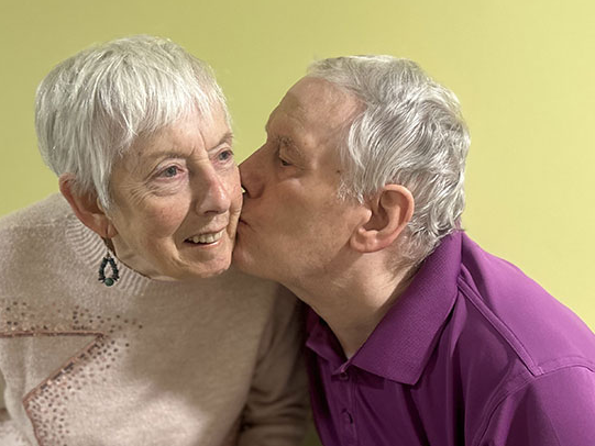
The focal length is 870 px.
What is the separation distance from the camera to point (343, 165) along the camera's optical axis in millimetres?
1175

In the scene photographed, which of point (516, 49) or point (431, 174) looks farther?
point (516, 49)

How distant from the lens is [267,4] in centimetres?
142

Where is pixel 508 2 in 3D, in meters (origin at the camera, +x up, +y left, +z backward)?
(0.35, -0.33, -1.41)

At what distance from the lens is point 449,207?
48.4 inches

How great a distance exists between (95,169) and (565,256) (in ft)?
2.82

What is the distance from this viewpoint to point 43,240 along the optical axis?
4.25ft

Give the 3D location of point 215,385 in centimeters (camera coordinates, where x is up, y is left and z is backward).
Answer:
(-26, 13, -139)

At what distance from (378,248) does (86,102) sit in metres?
0.44

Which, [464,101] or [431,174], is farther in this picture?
[464,101]

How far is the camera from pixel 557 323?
1.20 metres

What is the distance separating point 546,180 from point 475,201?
12 centimetres

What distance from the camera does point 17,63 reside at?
56.6 inches

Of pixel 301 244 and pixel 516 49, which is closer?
pixel 301 244

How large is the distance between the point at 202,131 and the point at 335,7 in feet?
1.45

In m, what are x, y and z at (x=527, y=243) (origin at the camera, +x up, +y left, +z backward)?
(-0.04, -0.40, -1.53)

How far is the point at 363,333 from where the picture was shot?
4.32 ft

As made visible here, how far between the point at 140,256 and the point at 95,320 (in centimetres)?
15

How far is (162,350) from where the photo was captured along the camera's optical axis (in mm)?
1345

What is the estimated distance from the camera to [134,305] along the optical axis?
4.30 feet

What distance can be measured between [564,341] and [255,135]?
2.03ft
